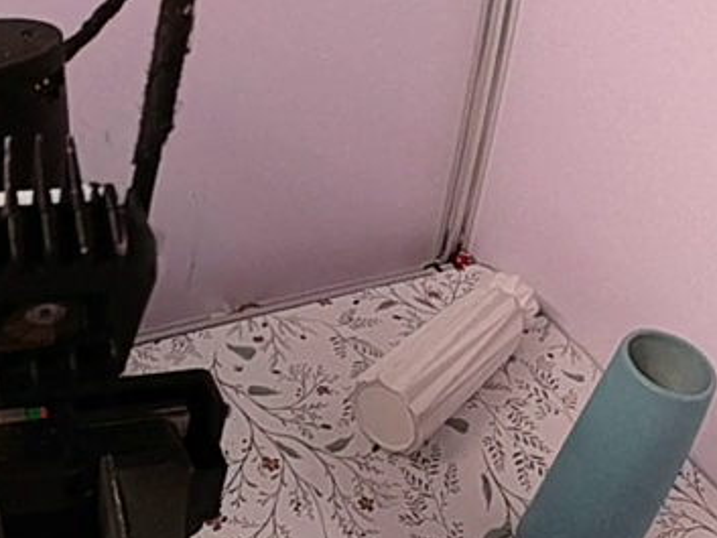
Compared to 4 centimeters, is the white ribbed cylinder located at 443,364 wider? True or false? True.
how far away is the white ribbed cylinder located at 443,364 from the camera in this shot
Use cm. 59.2 centimeters.
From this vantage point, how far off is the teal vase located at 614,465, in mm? 412 millimeters.
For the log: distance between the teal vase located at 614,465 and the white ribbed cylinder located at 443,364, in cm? 20.5 centimeters.
